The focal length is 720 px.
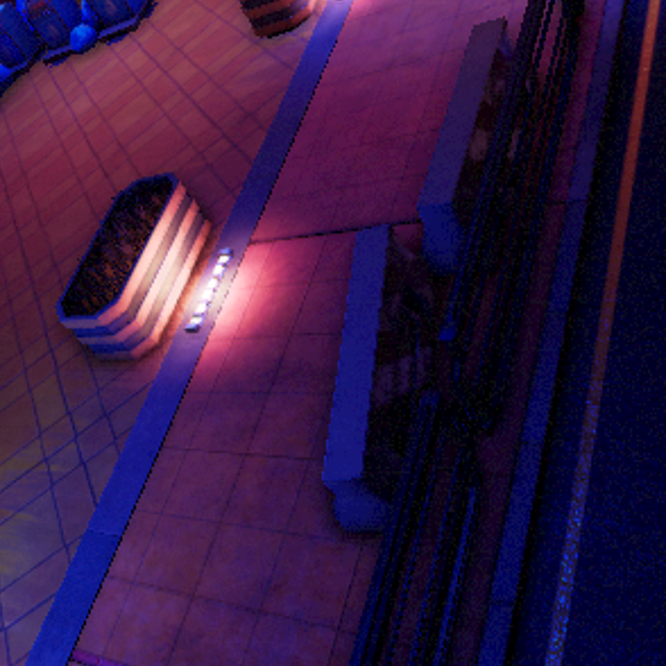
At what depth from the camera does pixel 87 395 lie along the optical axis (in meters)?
8.20

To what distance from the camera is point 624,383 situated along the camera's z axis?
5946 millimetres

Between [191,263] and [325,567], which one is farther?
[191,263]

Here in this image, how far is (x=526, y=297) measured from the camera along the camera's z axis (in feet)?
21.6

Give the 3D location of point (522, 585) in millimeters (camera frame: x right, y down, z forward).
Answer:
(1275, 1775, 5117)

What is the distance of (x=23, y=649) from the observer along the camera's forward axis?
6223 millimetres

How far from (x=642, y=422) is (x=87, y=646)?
4.91m

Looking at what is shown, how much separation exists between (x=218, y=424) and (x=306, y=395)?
961 millimetres

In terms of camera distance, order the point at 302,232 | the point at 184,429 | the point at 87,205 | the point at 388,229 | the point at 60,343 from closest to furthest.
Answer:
the point at 388,229, the point at 184,429, the point at 302,232, the point at 60,343, the point at 87,205

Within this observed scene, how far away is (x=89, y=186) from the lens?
37.6ft

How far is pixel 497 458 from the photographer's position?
5709 mm

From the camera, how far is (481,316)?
666cm

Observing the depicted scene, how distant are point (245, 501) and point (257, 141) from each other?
5521 millimetres

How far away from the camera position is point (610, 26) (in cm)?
845

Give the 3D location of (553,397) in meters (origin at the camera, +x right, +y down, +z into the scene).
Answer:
(1.65, 0.54, 5.92)

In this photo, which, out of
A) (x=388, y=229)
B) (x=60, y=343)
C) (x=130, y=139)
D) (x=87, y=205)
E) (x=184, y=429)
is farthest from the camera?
(x=130, y=139)

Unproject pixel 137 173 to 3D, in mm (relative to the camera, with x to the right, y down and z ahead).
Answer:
(-3041, -2385, 11029)

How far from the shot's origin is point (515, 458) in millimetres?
5658

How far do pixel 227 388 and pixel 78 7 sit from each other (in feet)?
39.5

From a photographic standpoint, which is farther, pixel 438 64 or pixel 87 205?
pixel 87 205

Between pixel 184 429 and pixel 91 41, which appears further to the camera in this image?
pixel 91 41

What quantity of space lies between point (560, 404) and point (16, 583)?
5393 mm

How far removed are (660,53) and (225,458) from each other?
5.92 meters
